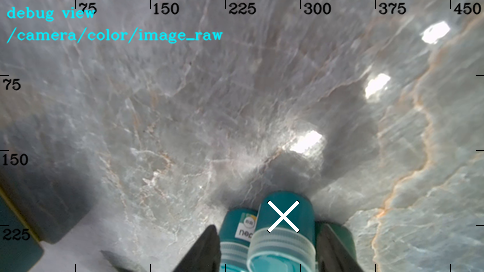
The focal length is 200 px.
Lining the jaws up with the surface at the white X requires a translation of 0.3 inches to the right and 0.2 inches up.
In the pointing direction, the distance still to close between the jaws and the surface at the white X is 0.3 inches.
